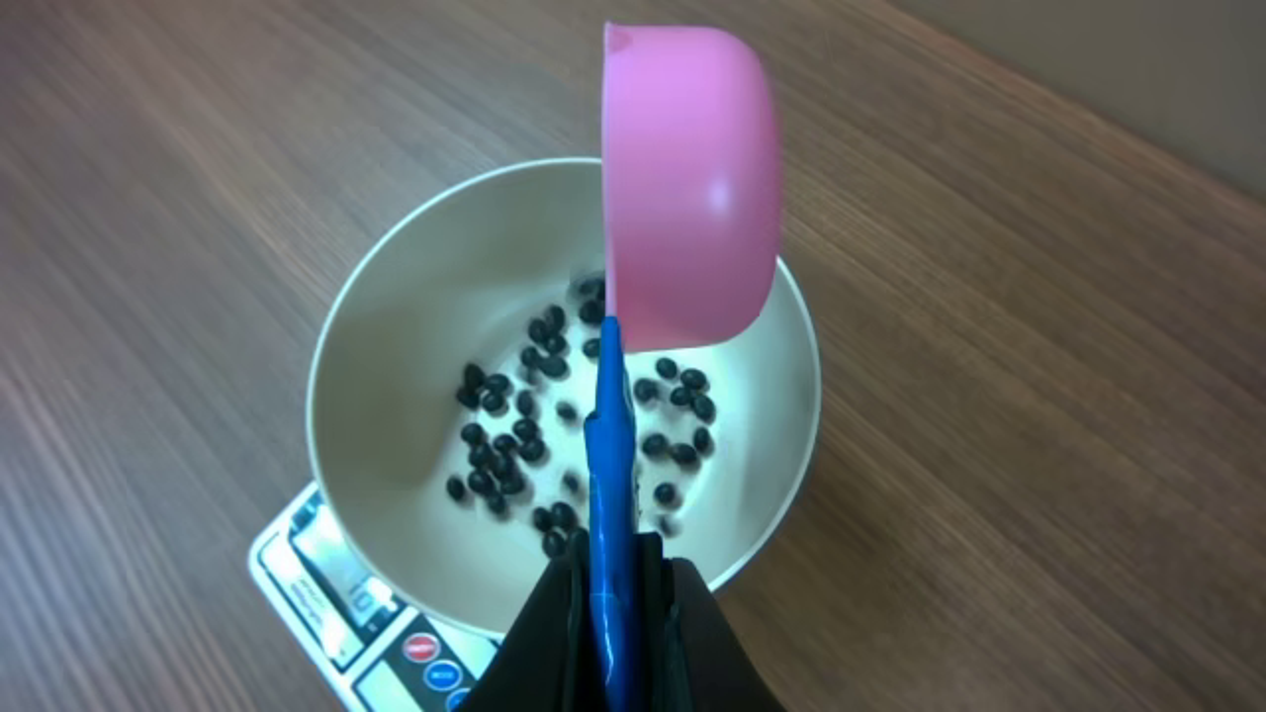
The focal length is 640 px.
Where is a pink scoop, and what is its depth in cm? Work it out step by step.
Location: (693, 169)
Edge pixels: (603, 188), (779, 184)
Apparent size = √((779 - 603)² + (188 - 184)²) = 176 px
Real size ≈ 3.4 cm
Depth = focal length · real size / apparent size = 640 · 3.4 / 176 = 12.4 cm
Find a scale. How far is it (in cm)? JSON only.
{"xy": [402, 663], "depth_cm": 25.6}
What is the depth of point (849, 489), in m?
0.287
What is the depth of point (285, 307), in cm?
34.6
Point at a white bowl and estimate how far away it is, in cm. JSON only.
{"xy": [481, 258], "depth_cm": 26.1}
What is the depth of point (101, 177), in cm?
39.3
